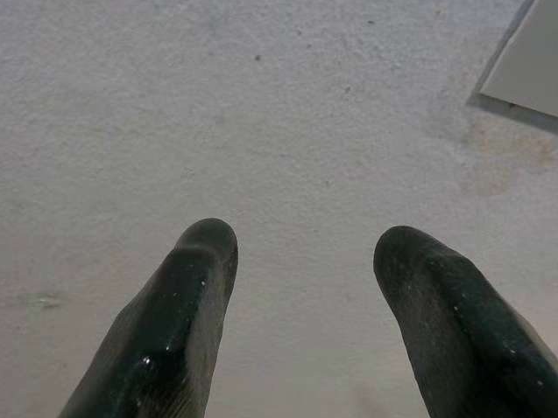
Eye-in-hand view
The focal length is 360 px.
So how far away from us is pixel (45, 366) in this picture? Tell me briefly.
About 8.8 inches from the camera.
What's the as-the-crow-flies distance from pixel (95, 280) to pixel (448, 254)? Tell me briefly.
Around 7.2 inches, point to point.
Is pixel (383, 178) farther from the camera than pixel (343, 322)? Yes or no?
no
Which of pixel (342, 298) and pixel (448, 254) is the camera farther from? Answer in a sentence.
Pixel (342, 298) is the more distant one.
Kindly provide the distance between pixel (343, 322) and pixel (45, 366). Answer in a sentence.
The distance is about 7.8 inches.
Let me know the depth of pixel (89, 203). Answer in a sentence.
Its depth is about 6.6 inches.
What is the distance between the camera and pixel (95, 280)? Answer in a sentence.
It's roughly 7.6 inches from the lens.
If you stretched a string from pixel (383, 178) straight to pixel (89, 203), how long would it be? Tell me briefly.
Somewhere around 5.8 inches.
